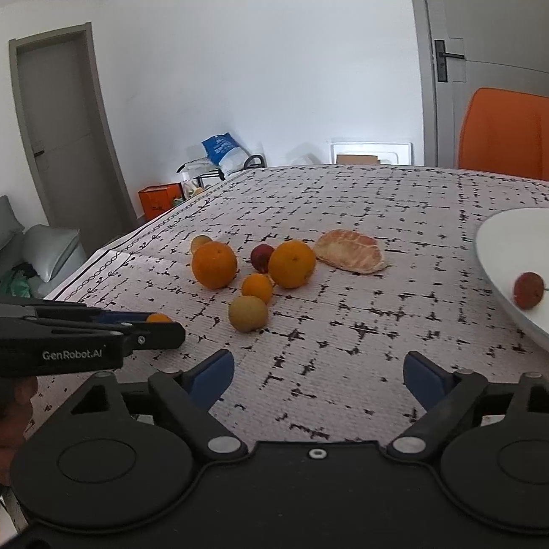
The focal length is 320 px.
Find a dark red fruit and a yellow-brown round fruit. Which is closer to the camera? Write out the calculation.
Dark red fruit: pixel (530, 286), depth ~ 18.3 cm
Yellow-brown round fruit: pixel (248, 313), depth ~ 21.2 cm
Comparison: 18.3 < 21.2
Closer to the camera: dark red fruit
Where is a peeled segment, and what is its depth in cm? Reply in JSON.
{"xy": [349, 250], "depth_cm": 27.3}
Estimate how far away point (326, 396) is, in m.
0.169
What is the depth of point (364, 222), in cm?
33.0
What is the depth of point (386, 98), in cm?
147.3
